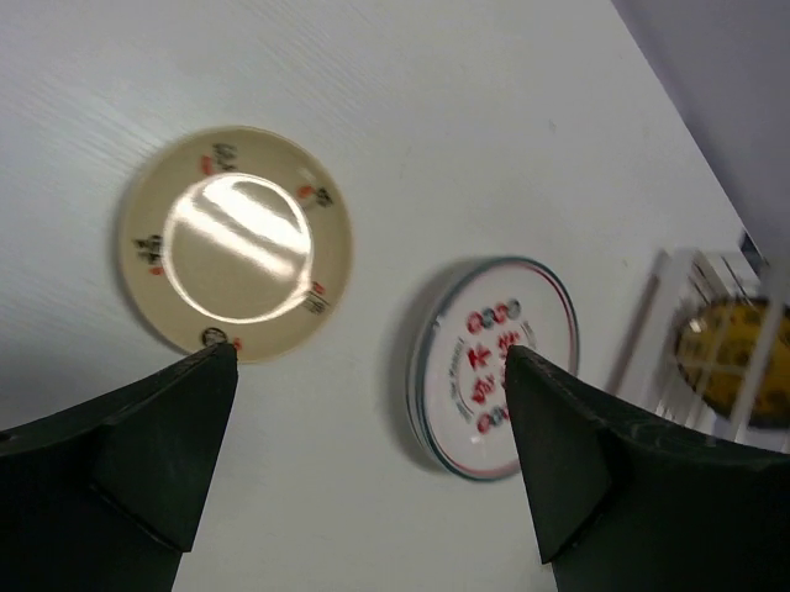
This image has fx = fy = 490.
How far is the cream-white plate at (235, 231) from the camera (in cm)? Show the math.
True size ≈ 14.9 cm
Edge pixels: (119, 244), (351, 244)
Size in pixels = 351 - 119 = 232 px
Depth = focal length * true size / size in pixels = 490 * 14.9 / 232 = 31.5 cm
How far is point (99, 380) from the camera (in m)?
0.284
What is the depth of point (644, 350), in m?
0.579
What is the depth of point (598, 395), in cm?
10.0
